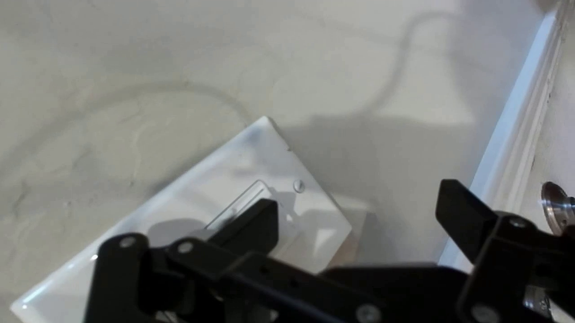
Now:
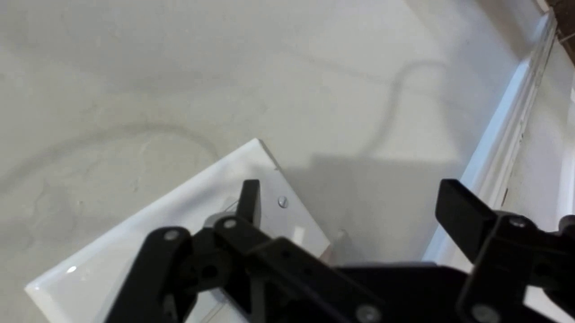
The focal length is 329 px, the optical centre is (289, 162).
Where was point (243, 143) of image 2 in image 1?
[250, 123]
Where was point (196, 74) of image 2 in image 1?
[192, 46]
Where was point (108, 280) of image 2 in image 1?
hidden
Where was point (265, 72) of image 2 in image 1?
[271, 40]
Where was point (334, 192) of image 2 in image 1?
[354, 172]
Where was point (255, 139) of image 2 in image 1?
[264, 117]
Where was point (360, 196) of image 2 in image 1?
[381, 174]
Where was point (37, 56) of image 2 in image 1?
[1, 33]
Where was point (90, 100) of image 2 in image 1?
[70, 83]
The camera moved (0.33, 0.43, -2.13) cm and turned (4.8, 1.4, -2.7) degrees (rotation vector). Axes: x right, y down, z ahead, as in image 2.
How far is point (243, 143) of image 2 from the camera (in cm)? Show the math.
Match in image 1: (250, 123)
Lens distortion: small
With the camera's turn undone = (250, 123) rotated by (-4.8, -1.4, 2.7) degrees = (243, 149)
Parallax in y = 149 - 143 = 6 px, too small to triangulate
Depth by eye: about 19.4 cm
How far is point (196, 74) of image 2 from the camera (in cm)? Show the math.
Match in image 1: (192, 46)
Lens distortion: small
With the camera's turn undone = (192, 46) rotated by (-4.8, -1.4, 2.7) degrees = (191, 71)
Parallax in x = 191 - 196 = -5 px, too small to triangulate
Depth by eye: about 19.0 cm
